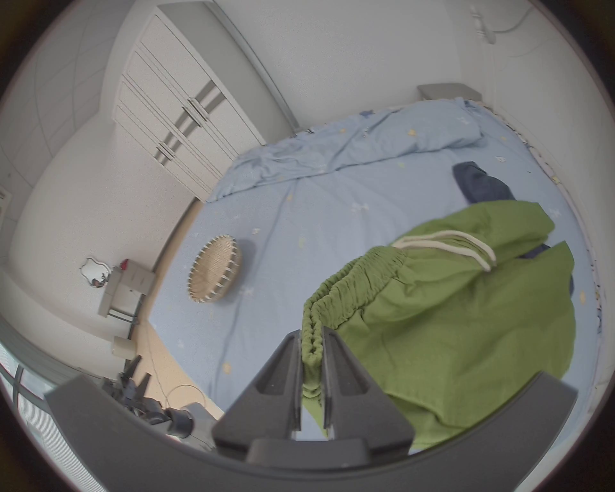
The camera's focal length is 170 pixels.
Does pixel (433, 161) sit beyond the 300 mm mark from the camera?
yes
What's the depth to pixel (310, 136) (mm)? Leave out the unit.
824
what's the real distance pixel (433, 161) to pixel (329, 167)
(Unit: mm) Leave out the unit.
382
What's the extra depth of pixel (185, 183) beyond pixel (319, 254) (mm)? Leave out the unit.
1365
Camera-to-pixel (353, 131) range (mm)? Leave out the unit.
597
